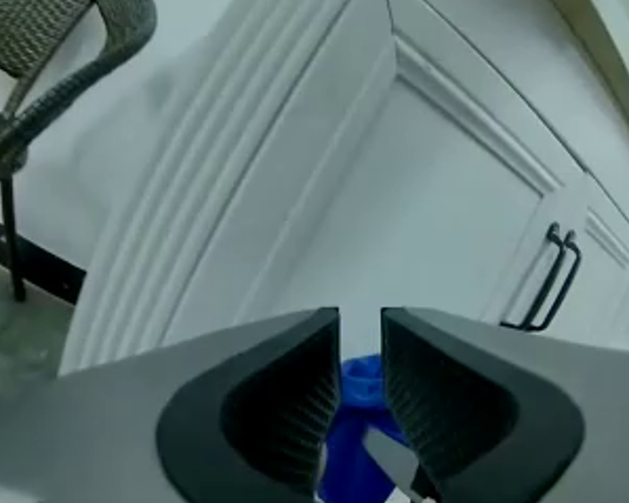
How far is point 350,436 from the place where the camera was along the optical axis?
249mm

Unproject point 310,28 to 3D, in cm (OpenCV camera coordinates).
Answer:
(-0.6, -11.6, 14.0)

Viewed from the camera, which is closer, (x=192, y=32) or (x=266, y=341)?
(x=266, y=341)

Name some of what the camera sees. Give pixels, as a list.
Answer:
- blue cloth [356,453]

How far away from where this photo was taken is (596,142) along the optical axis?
0.785 ft

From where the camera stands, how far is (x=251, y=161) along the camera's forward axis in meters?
0.164

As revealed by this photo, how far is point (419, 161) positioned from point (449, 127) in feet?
0.108

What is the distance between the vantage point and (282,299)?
0.208m

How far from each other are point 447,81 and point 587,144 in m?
0.201

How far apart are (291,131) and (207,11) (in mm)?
78

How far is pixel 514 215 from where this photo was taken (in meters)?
0.243

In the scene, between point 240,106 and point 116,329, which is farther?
point 116,329

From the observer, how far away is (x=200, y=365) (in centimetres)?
8.3

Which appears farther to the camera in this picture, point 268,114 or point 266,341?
point 268,114

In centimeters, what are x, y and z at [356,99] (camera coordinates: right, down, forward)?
(2.2, -8.5, 16.3)

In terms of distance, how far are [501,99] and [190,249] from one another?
0.232 metres

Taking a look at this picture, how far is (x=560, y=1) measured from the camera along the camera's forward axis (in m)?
0.156

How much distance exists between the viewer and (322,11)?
5.41 inches
